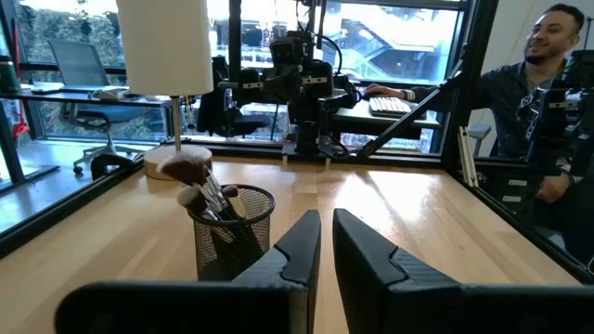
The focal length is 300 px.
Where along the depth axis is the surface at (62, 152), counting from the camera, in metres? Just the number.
3.381
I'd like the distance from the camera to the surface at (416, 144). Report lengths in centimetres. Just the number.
97.6
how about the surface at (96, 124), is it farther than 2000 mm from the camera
Yes
